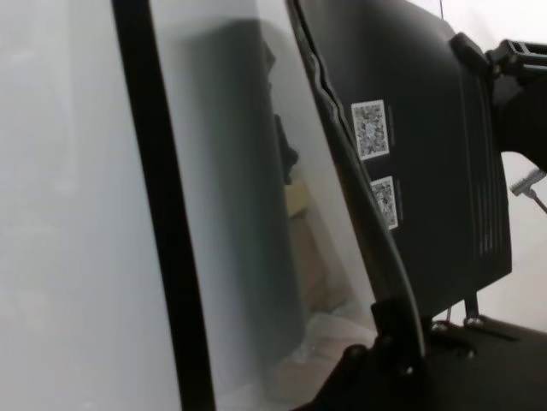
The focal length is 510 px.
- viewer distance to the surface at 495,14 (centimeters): 155.8
